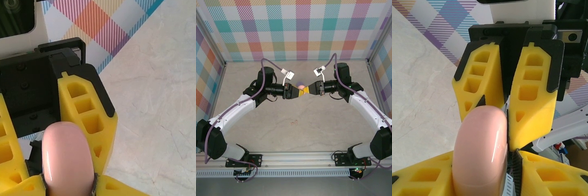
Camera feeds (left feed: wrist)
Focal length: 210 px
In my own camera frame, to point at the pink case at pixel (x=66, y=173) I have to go up.
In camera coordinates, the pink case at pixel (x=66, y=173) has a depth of eight centimetres.
